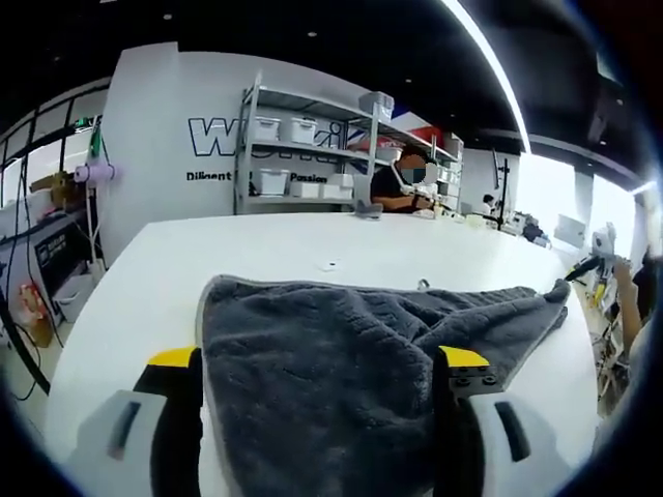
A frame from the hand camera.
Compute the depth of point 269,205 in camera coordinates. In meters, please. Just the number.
2.59
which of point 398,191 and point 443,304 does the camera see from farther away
point 398,191
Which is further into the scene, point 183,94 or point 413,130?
point 413,130
